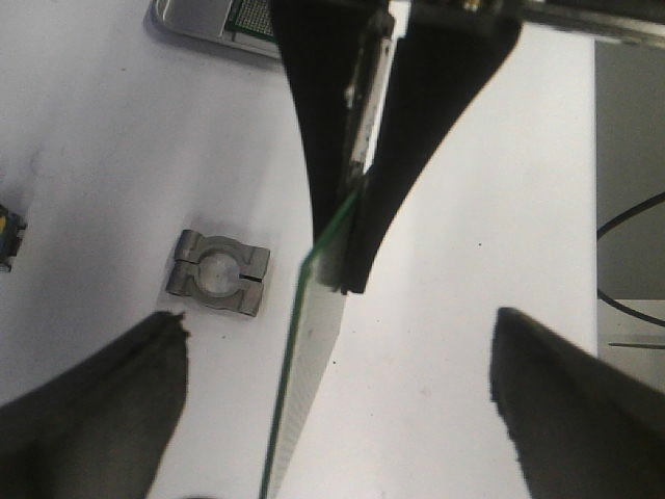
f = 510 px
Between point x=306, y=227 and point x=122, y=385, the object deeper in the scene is point x=306, y=227.
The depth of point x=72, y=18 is 33.7 cm.
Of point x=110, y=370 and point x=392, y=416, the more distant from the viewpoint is point x=392, y=416.
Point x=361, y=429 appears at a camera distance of 28.6 cm.
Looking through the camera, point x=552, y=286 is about 33.1 cm away.
